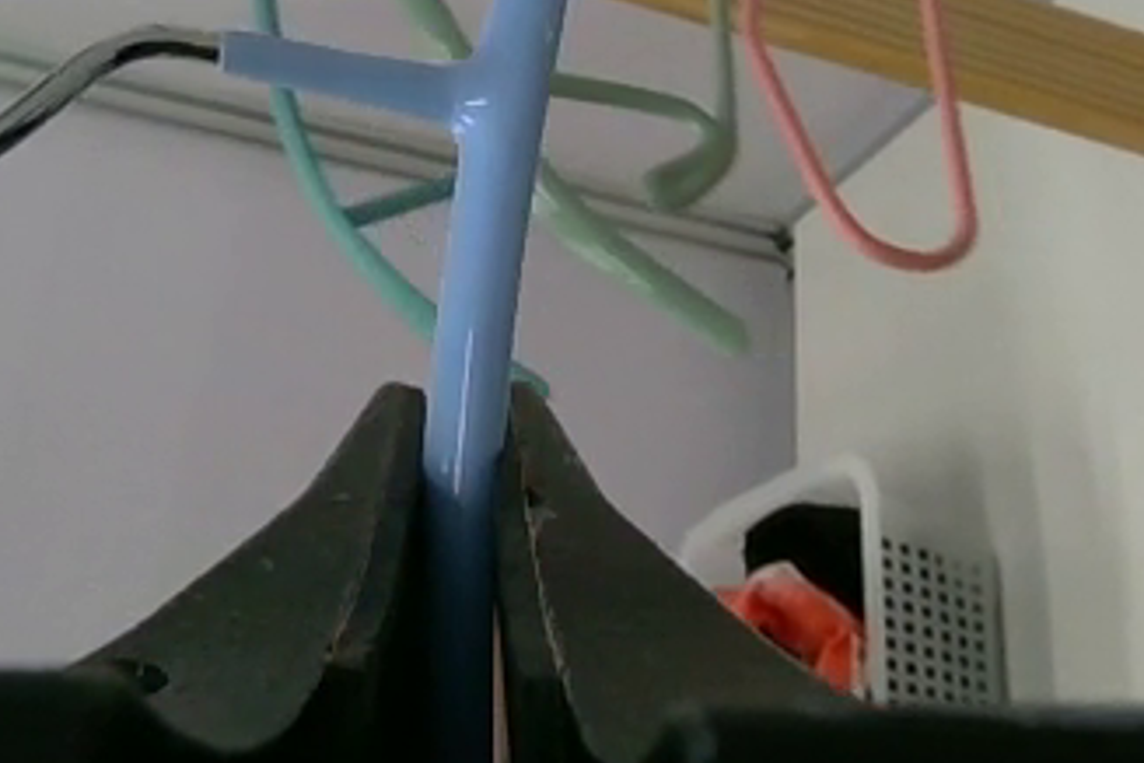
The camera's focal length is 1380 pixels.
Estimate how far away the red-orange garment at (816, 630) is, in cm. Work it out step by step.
True span ≈ 7.0 cm
Edge pixels: (747, 578), (862, 664)
Span in pixels = √((862 - 747)² + (664 - 578)²) = 144 px
Depth = focal length · true span / span in pixels = 1380 · 7.0 / 144 = 67.1 cm
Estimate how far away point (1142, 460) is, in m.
0.69
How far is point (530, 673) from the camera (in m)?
0.08
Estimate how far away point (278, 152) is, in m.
1.11
